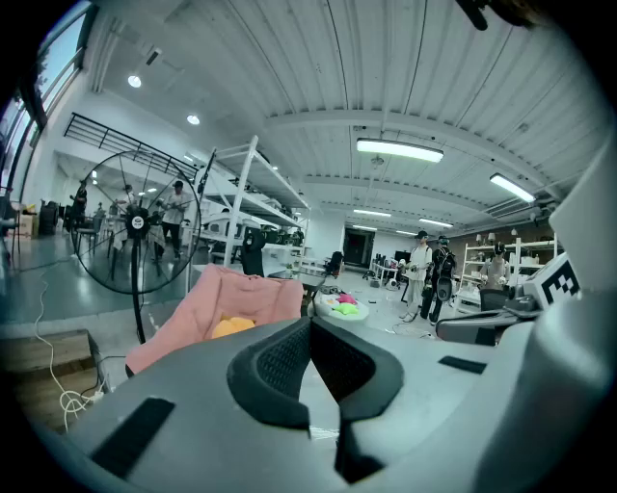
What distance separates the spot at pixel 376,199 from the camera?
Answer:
4.34 m
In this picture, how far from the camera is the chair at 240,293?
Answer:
0.79 m
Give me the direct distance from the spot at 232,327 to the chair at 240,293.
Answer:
0.27 m
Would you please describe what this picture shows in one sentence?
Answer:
A wide-angle view from a gripper shows a bright, spacious workshop with a white ribbed ceiling, metal shelving, a pink cloth in the foreground and several people in the background.
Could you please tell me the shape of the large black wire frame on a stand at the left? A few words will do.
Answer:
Round, like a wheel
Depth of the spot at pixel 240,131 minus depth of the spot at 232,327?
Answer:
1.47 m
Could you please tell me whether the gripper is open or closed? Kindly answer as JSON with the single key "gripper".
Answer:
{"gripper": "open"}
